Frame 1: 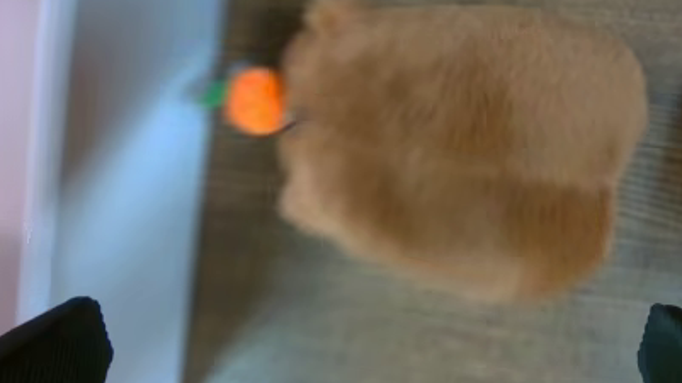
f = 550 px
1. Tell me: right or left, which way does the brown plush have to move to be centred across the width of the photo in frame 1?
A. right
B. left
B. left
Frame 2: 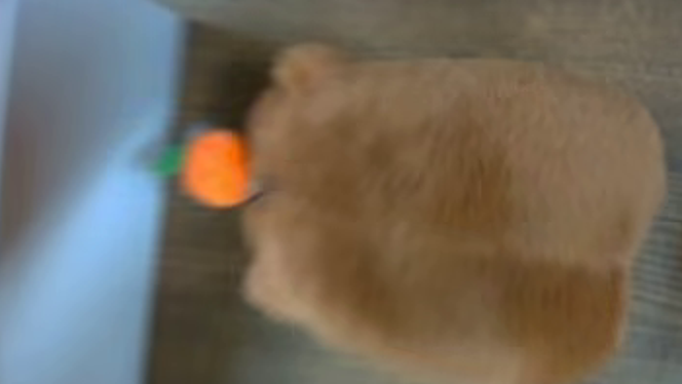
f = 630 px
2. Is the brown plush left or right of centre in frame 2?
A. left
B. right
B. right
